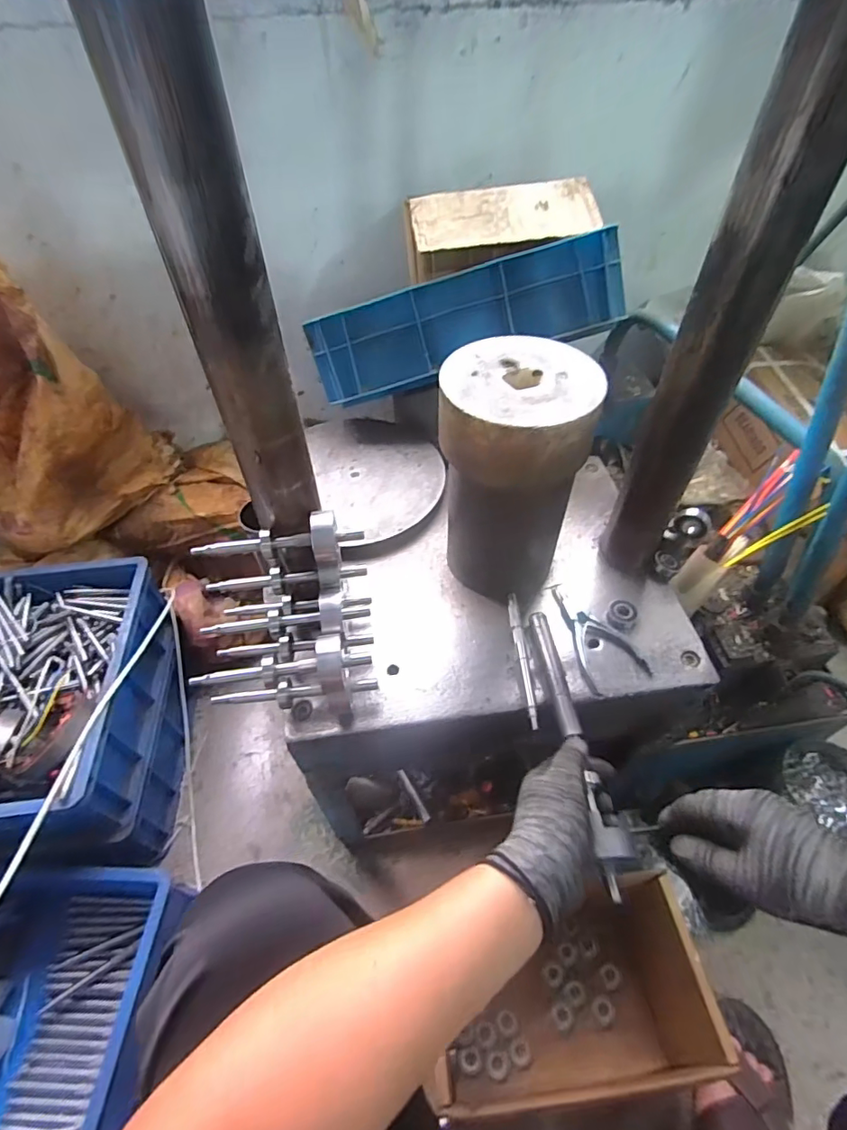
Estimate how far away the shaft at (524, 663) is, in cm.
56.5
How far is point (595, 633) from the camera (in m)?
0.583
